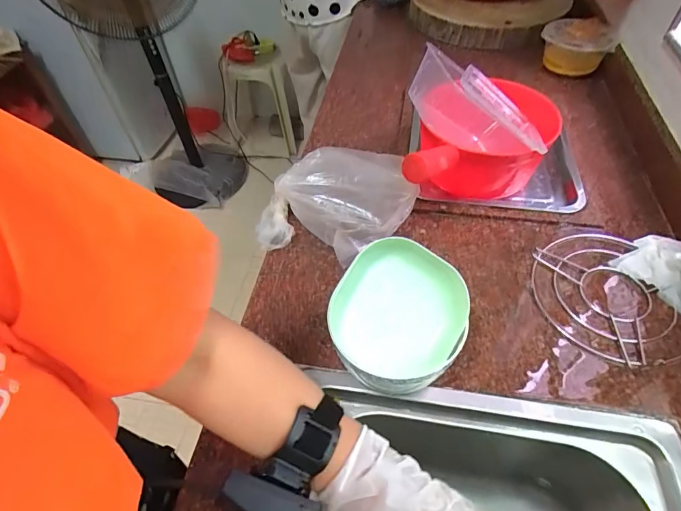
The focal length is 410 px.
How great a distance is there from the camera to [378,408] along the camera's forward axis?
446 millimetres

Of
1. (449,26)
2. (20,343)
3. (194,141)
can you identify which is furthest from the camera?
(194,141)

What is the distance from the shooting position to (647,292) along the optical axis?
502mm

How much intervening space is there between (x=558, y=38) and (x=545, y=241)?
0.484 m

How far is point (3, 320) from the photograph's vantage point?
18.8 centimetres

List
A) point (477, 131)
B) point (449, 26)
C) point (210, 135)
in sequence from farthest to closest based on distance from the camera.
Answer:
point (210, 135), point (449, 26), point (477, 131)

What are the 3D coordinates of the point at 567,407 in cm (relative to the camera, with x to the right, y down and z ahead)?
(23.6, 15.9, 42.6)

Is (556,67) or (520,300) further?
(556,67)

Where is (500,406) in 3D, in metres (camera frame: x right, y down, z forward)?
(0.168, 0.158, 0.430)

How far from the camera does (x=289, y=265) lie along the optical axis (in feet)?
1.817

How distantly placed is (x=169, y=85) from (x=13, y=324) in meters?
1.622

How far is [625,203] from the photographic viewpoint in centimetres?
59.9

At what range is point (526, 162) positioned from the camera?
0.564 metres

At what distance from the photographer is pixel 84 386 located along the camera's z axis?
0.232 metres

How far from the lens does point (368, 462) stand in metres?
0.295

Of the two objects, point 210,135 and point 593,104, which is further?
point 210,135

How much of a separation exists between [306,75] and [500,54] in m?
0.820

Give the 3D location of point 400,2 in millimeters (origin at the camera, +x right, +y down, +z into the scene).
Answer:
(154, -647, 1046)

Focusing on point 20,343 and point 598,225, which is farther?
point 598,225

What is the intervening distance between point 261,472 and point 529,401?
0.960 feet

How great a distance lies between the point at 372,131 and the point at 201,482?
0.610 metres

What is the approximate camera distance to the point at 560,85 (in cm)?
81.2

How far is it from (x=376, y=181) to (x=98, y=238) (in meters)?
0.394
